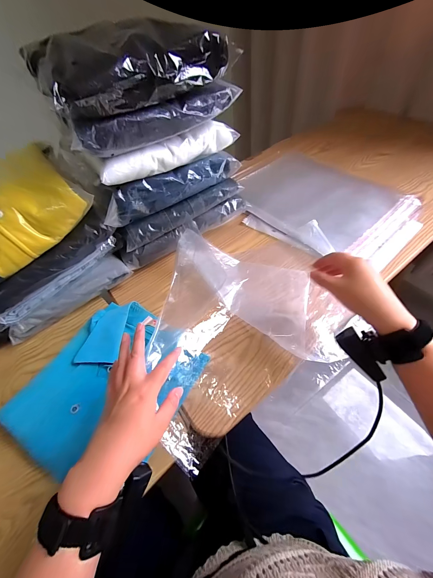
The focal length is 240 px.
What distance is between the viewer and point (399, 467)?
0.847 metres

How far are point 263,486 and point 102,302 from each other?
495mm

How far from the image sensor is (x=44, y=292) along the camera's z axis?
467mm

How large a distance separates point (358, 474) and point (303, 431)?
0.232 metres

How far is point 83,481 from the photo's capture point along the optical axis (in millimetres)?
227

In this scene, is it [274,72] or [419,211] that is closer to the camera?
[419,211]

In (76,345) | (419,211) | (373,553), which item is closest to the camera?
(76,345)

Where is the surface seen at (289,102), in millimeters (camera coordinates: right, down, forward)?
(345, -883, 1153)

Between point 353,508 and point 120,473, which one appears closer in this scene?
point 120,473

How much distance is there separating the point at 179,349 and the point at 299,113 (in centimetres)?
126.9

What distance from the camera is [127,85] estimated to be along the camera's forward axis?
0.317 metres

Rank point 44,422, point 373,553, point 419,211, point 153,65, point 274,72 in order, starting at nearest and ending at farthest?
point 153,65, point 44,422, point 419,211, point 373,553, point 274,72

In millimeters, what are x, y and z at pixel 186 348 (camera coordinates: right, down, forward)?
(-50, 100, 411)

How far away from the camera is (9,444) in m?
0.378

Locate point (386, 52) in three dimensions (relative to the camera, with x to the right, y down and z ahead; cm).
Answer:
(60.1, -83.5, 85.9)

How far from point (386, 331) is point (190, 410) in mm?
292

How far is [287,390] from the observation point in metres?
1.025

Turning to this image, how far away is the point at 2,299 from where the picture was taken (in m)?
0.405

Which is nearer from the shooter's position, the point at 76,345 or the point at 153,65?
the point at 153,65

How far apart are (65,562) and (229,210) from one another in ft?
1.881

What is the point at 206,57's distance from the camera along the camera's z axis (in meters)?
0.348

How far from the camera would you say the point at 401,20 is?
78.8 cm

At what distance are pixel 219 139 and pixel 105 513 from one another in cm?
57.4
